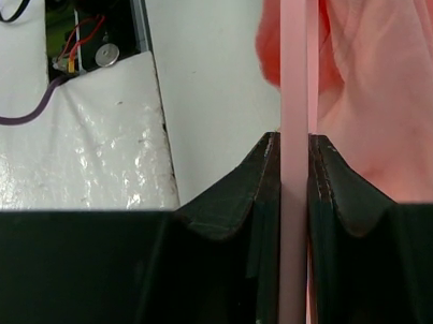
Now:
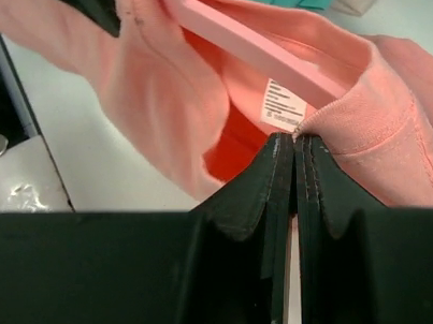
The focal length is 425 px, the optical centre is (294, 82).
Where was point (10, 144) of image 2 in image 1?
[121, 55]
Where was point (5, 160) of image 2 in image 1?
[114, 71]
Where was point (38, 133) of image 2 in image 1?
[149, 49]
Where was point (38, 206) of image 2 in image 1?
[134, 124]
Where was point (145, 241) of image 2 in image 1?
on the gripper
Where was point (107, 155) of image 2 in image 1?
[212, 82]
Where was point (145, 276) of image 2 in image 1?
on the gripper
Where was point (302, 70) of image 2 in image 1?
out of view
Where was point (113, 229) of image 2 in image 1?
on the gripper
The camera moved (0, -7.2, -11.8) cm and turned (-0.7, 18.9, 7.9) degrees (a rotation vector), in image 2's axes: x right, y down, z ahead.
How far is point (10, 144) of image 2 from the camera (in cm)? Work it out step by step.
In image 1: (121, 55)
Lens distortion: too large to triangulate
Depth ≈ 51.3 cm
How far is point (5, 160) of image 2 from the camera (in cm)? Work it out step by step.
In image 1: (114, 71)
Lens distortion: too large to triangulate
Depth ≈ 50.6 cm
